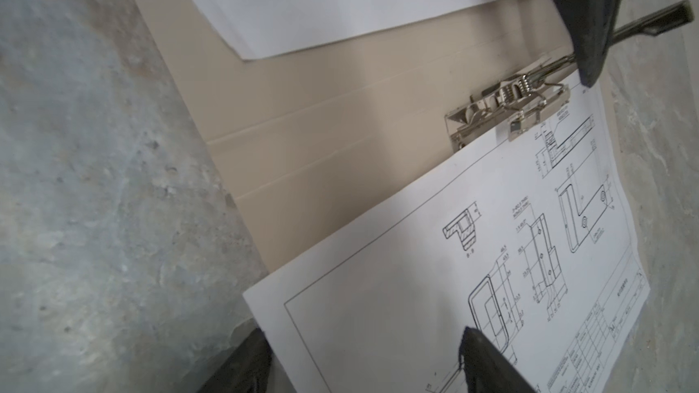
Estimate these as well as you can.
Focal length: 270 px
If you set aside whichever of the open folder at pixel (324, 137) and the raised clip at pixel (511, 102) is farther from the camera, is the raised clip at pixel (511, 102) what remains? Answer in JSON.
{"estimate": "no"}
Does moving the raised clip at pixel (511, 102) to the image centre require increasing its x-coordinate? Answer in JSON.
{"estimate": "no"}
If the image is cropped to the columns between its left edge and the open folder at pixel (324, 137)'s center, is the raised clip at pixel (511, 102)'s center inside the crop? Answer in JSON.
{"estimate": "no"}
